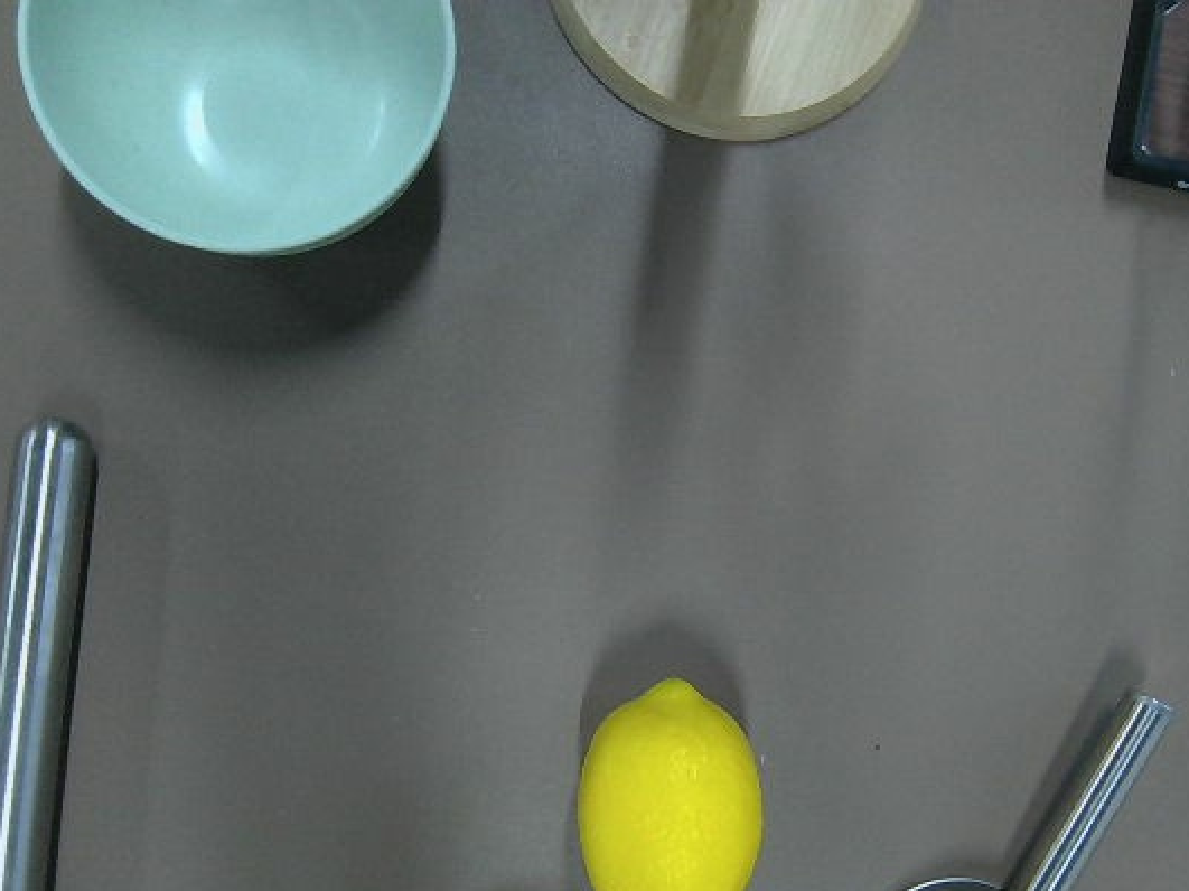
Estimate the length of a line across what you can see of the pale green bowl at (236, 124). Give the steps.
Physical size ≈ 12.2 cm
Edges: (41, 127), (439, 127)
Size in the image = 439 - 41 = 398 px
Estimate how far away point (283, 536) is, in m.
0.382
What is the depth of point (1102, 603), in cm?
41.3
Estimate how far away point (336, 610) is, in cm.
38.4
